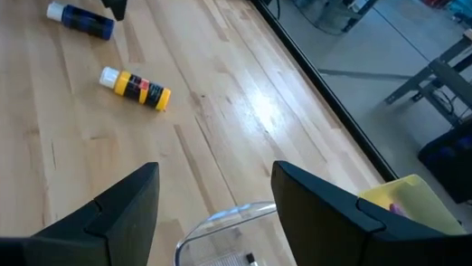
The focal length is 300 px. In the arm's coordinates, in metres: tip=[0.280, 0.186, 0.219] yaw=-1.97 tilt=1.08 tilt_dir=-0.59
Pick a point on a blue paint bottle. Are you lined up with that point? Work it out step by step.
Blue paint bottle: at (79, 19)
Where the gripper would land, going straight down: below the image
Offset right in the image ≈ -0.133 m
Offset up in the image ≈ 0.370 m
Image right, in the arm's axes = (cos(yaw), sin(yaw)) = (cos(-1.97), sin(-1.97)) = (-0.389, -0.921)
Image up, in the arm's axes = (-sin(yaw), cos(yaw)) = (0.921, -0.389)
Move = offset right · image right + offset up · image up = -0.133 · (-0.389, -0.921) + 0.370 · (0.921, -0.389) = (0.393, -0.021) m
Goal = tip + move = (0.280, 0.186) + (0.393, -0.021) = (0.673, 0.165) m
Distance to move = √(0.393² + (-0.021)²) = 0.394 m
Lined up (within 0.02 m)? 0.394 ≥ 0.02, so no
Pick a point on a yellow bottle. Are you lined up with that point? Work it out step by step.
Yellow bottle: at (133, 87)
Where the gripper would land, going straight down: below the image
Offset right in the image ≈ -0.030 m
Offset up in the image ≈ 0.252 m
Image right, in the arm's axes = (cos(yaw), sin(yaw)) = (cos(-1.97), sin(-1.97)) = (-0.389, -0.921)
Image up, in the arm's axes = (-sin(yaw), cos(yaw)) = (0.921, -0.389)
Move = offset right · image right + offset up · image up = -0.030 · (-0.389, -0.921) + 0.252 · (0.921, -0.389) = (0.244, -0.070) m
Goal = tip + move = (0.280, 0.186) + (0.244, -0.070) = (0.524, 0.116) m
Distance to move = √(0.244² + (-0.070)²) = 0.254 m
Lined up (within 0.02 m)? 0.254 ≥ 0.02, so no
